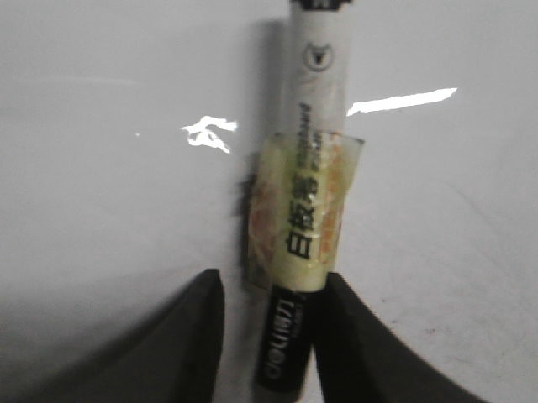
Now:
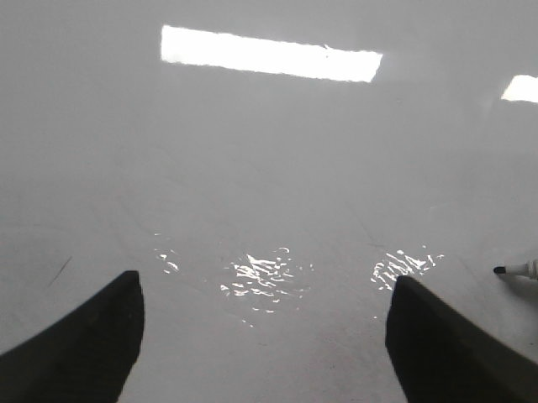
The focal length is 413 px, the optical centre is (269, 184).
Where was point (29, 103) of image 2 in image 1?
out of view
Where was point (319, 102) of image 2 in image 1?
out of view
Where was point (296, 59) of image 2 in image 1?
out of view
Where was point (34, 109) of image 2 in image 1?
out of view
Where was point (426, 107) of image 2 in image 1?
out of view
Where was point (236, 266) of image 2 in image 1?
out of view
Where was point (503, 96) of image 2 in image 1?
out of view
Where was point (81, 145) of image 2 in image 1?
out of view
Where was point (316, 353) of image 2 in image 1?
out of view
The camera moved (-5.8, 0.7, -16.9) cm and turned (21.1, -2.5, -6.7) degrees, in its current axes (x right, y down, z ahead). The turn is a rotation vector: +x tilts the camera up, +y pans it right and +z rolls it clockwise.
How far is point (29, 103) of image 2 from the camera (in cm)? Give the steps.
Same point in image 1: out of view, so can't triangulate
Depth ≈ 22.9 cm
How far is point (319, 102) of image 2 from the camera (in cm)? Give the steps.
Same point in image 1: out of view, so can't triangulate
Depth ≈ 28.0 cm
